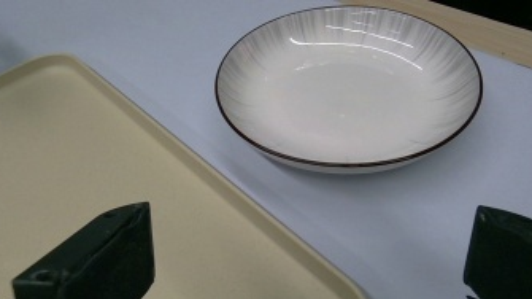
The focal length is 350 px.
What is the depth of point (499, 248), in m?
0.08
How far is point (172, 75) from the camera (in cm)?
30.8
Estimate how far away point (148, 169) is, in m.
0.24
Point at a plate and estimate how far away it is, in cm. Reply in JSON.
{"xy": [348, 86], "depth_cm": 27.3}
